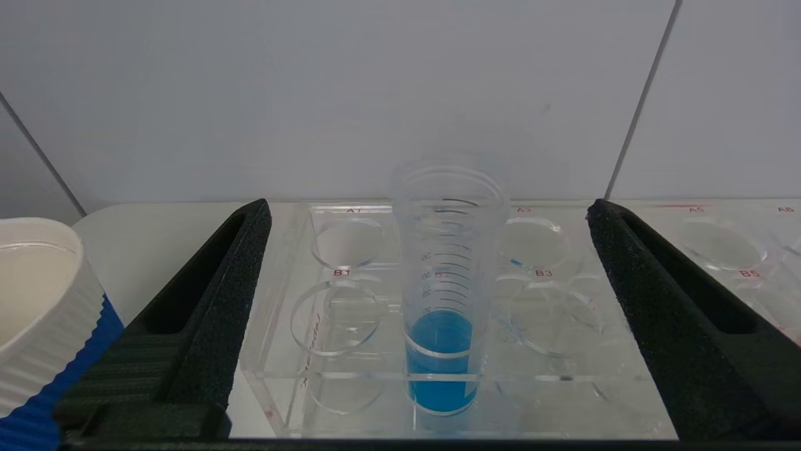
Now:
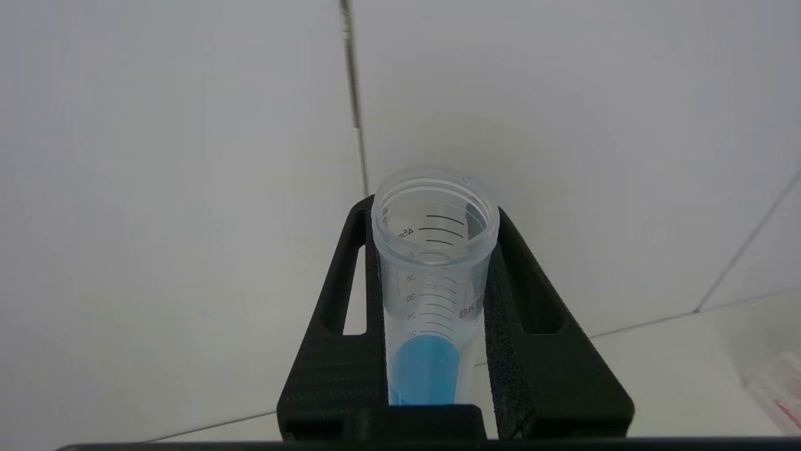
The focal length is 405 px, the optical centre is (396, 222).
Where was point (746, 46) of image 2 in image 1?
out of view
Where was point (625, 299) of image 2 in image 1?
out of view
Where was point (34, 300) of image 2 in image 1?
out of view
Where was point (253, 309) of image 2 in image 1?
out of view
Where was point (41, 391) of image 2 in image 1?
[146, 19]
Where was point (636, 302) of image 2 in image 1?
out of view
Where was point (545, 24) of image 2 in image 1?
out of view
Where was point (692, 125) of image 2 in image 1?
out of view
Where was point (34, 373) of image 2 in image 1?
out of view
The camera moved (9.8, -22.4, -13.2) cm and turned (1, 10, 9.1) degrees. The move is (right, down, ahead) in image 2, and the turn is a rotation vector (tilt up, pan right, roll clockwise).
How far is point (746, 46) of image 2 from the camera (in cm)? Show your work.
Same point in image 1: out of view, so can't triangulate
Estimated depth ≈ 26.0 cm
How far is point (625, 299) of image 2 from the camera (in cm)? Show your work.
Same point in image 1: out of view, so can't triangulate
Estimated depth ≈ 44.0 cm
